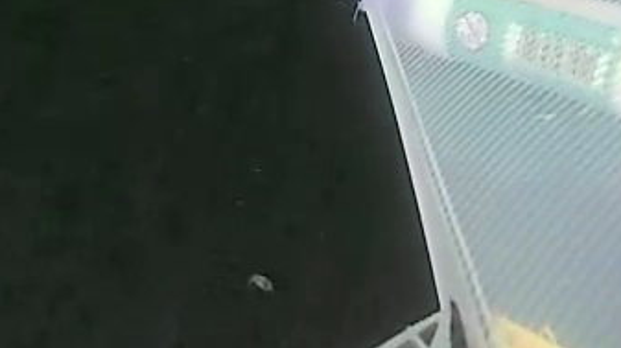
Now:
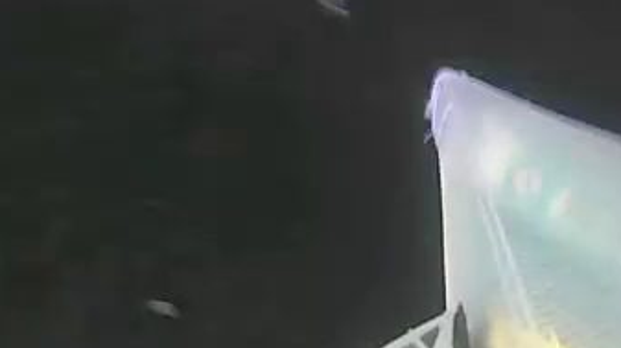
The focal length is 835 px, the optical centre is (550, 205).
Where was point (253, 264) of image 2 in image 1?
[359, 224]
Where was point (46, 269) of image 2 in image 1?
[135, 238]
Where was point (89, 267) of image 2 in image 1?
[181, 234]
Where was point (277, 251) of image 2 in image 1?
[384, 208]
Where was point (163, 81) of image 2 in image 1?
[246, 19]
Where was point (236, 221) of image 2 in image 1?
[338, 176]
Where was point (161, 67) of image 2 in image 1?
[242, 1]
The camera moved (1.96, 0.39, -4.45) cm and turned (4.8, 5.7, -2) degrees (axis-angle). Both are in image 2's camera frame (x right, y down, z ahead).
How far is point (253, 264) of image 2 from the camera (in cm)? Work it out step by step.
Same point in image 1: (359, 224)
Lens distortion: small
Corrected for the turn = (359, 224) rotated by (-4.8, -5.7, 2) degrees = (266, 287)
Shift in y = 287 - 264 = 23 px
Pixels from centre = 287 - 205 = 82 px
Depth = (focal length * move down - pixels from centre * move ahead) / shift = (835 * 0.39 - 82 * (-4.45)) / 23 = (325.65 - (-364.9)) / 23 = 690.55 / 23 = 30.0 cm
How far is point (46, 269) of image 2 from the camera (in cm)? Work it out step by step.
Same point in image 1: (135, 238)
Lens distortion: small
Corrected for the turn = (135, 238) rotated by (-4.8, -5.7, 2) degrees = (20, 295)
Shift in x = 20 - 46 = -26 px
Pixels from centre = 20 - 550 = -530 px
Depth = (focal length * move right - pixels from centre * move ahead) / shift = (835 * 1.96 - (-530) * (-4.45)) / (-26) = (1636.6 - 2358.5) / (-26) = -721.9 / (-26) = 27.8 cm
